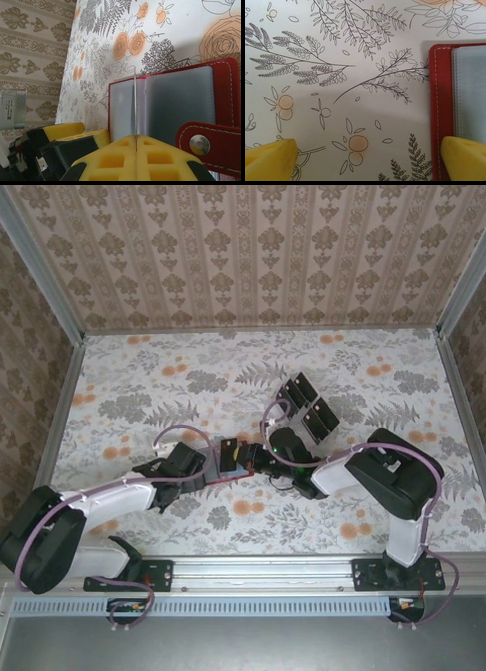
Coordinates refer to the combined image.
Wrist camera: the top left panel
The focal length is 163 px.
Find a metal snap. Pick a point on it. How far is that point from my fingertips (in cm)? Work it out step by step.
Where the fingertips would meet: pixel (136, 142), depth ≈ 9.3 cm
Metal snap: pixel (200, 143), depth ≈ 8.0 cm
Ahead = object depth - fingertip depth = 8.0 - 9.3 = -1.3 cm
Right of the fingertips ≈ 3.2 cm
Down from the fingertips ≈ -0.4 cm
Total distance = √(ahead² + right² + down²) = √((-1.3)² + 3.2² + (-0.4)²) = 3.5 cm
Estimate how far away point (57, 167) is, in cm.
14.6
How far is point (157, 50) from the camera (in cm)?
15.9
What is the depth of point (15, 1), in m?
0.492
